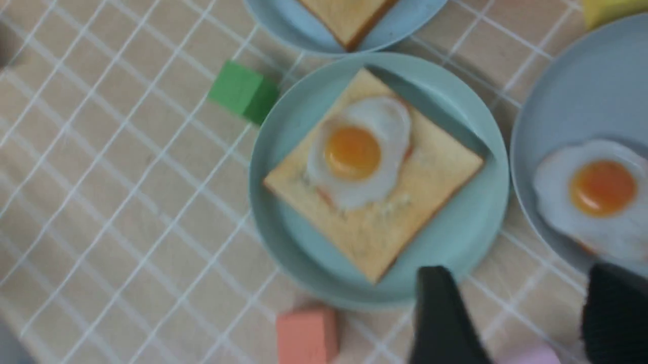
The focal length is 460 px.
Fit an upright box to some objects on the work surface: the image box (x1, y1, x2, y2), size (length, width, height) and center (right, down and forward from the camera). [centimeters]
- light green plate: [249, 53, 509, 309]; [18.3, 17.8, 1.8]; [3.4, -0.3, 33.6] cm
- green block: [208, 61, 279, 125]; [3.9, 3.4, 3.4]; [-5.9, -6.7, 36.2] cm

